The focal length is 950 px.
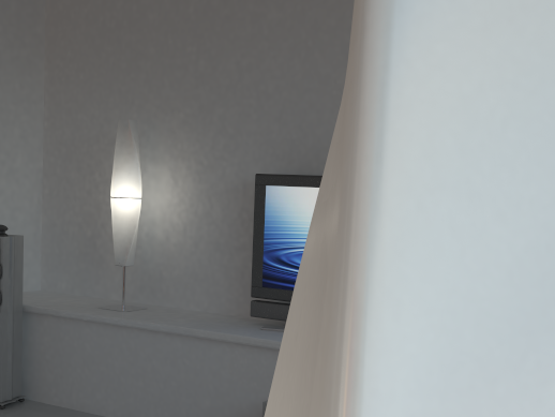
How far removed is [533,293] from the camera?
29cm

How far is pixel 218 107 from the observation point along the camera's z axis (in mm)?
6204

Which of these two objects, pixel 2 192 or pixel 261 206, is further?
pixel 2 192

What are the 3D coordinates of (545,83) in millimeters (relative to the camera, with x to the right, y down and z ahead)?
(82, -38, 295)

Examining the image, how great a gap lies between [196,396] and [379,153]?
540 cm

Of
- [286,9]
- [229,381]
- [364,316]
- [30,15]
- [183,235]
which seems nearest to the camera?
[364,316]

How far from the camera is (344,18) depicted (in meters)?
5.71

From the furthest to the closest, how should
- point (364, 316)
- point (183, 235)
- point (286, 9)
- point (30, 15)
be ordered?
point (30, 15) > point (183, 235) > point (286, 9) > point (364, 316)

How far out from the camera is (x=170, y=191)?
21.0 feet

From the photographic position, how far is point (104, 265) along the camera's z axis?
22.1ft

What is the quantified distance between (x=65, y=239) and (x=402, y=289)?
22.5 feet

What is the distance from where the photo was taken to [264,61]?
6.01m

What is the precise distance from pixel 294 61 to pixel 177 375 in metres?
2.04

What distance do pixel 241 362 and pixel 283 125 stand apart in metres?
1.52

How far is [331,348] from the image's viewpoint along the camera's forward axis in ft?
0.96

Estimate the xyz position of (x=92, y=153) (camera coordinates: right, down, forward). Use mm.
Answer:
(-1319, -388, 6796)

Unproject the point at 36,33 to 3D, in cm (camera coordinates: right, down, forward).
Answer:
(-175, -127, 698)

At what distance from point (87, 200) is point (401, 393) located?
22.0ft

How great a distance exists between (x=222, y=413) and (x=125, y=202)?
1561 millimetres

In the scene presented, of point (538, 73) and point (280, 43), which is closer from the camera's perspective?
point (538, 73)

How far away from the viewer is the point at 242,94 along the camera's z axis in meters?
6.10

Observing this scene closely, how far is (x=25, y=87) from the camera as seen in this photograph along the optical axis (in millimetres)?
6899

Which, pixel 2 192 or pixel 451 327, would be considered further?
pixel 2 192
